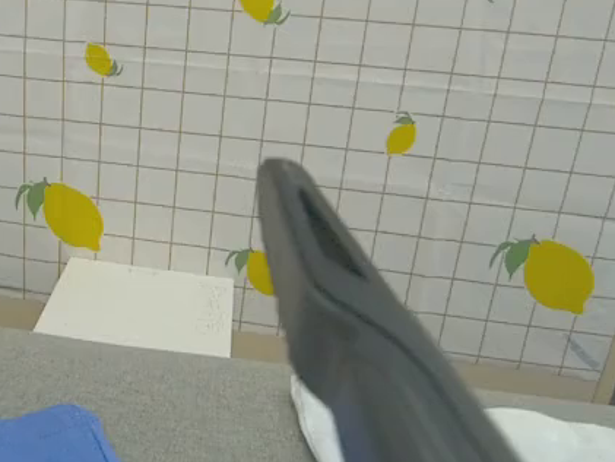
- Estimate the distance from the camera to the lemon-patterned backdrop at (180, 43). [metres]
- That's 0.842 metres.
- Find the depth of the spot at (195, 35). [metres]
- That's 0.840 metres.
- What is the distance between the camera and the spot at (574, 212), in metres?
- 0.966 metres.
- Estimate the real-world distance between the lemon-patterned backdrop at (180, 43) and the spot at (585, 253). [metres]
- Straight line: 0.542 metres.
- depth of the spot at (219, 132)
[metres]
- The spot at (219, 132) sits about 0.895 metres away.
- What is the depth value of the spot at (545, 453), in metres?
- I'd estimate 0.413 metres.
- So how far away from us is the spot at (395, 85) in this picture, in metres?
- It's roughly 0.886 metres from the lens.
